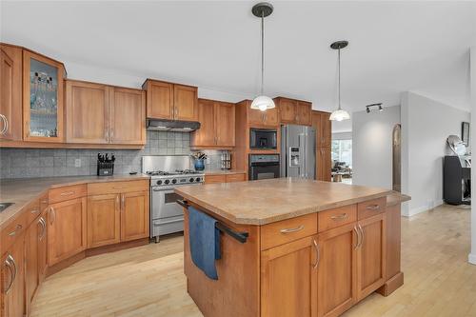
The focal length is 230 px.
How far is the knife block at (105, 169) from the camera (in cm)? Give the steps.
Edge pixels: (97, 168), (114, 168)
True span ≈ 23.9 cm
Span in the image = 114 − 97 = 17 px
Distance = focal length × true span ÷ span in the image = 230 × 23.9 ÷ 17 = 323.4 cm
